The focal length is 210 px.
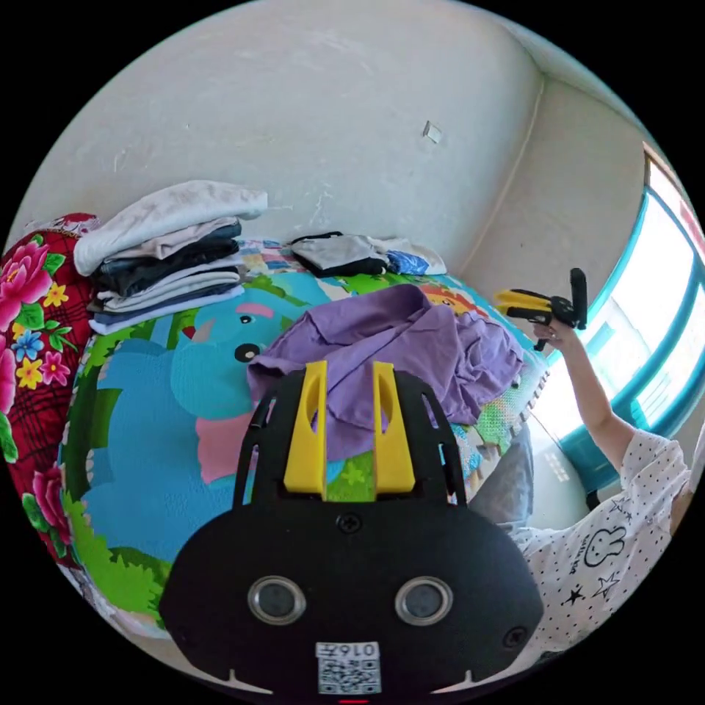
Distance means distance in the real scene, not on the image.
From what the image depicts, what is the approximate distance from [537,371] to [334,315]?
71.8cm

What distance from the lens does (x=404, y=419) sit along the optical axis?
8.3cm

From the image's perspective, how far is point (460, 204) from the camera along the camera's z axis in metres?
1.063

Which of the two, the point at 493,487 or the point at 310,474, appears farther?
the point at 493,487

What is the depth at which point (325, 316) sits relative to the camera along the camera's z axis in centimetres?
38.7

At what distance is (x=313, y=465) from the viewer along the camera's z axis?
0.218 ft

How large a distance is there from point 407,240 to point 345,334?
92.4cm

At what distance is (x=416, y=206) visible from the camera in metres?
0.945

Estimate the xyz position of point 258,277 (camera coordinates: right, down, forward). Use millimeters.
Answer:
(-271, -229, 525)

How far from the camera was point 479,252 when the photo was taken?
1.515 metres

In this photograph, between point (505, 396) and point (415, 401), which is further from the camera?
point (505, 396)

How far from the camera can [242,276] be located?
418mm

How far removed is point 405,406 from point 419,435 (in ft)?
0.053

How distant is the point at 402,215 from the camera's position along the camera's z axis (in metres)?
0.956

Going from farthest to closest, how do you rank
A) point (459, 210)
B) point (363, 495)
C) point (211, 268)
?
1. point (459, 210)
2. point (211, 268)
3. point (363, 495)

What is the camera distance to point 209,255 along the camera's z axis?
1.156 feet

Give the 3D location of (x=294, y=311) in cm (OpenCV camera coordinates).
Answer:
(-13.8, -11.0, 45.9)

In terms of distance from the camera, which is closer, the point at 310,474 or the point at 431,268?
the point at 310,474

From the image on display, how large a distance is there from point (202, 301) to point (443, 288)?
867 millimetres

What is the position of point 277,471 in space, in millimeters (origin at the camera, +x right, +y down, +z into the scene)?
(-27, 39, 63)

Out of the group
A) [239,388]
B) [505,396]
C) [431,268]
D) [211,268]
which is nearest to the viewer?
[239,388]

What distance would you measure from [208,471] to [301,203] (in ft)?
2.969

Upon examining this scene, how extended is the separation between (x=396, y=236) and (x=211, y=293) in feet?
3.389
